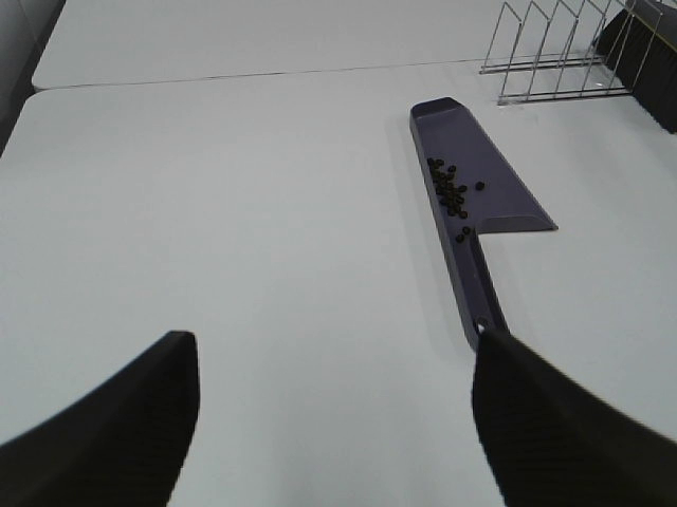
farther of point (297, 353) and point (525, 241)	point (525, 241)
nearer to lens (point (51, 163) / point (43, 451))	point (43, 451)
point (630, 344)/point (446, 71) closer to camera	point (630, 344)
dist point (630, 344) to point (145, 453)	0.40 metres
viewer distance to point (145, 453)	0.09 metres
